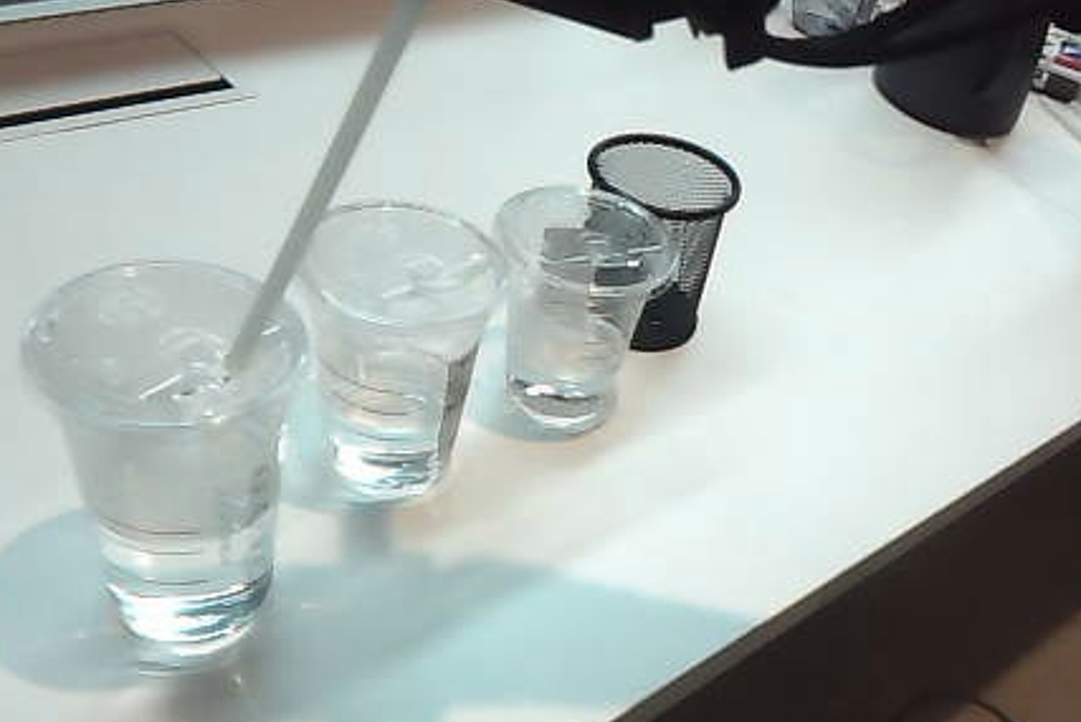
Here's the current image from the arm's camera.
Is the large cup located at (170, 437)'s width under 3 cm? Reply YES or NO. NO
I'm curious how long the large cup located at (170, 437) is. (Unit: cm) 15.2 cm
